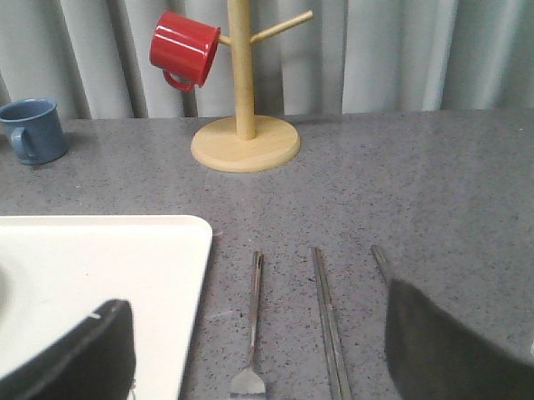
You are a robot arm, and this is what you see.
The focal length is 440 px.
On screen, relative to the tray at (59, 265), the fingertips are lower.
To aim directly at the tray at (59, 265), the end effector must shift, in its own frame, down.
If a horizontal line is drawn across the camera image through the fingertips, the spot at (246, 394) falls below it.
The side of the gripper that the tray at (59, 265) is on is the left.
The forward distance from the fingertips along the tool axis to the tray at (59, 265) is 27.7 cm.
